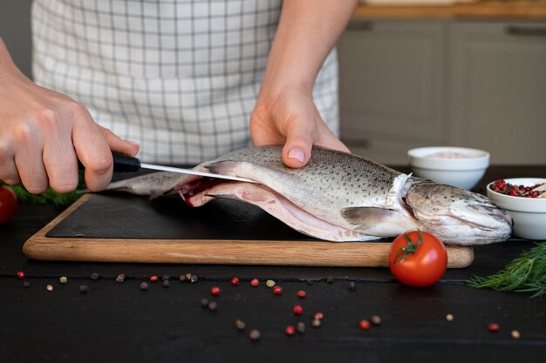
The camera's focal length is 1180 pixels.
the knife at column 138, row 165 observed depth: 44.1 inches
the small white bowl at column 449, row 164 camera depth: 49.2 inches
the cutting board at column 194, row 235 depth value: 43.3 inches
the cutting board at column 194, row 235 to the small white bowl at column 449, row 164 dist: 12.1 inches
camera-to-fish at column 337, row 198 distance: 43.0 inches
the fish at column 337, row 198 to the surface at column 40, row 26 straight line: 23.4 inches
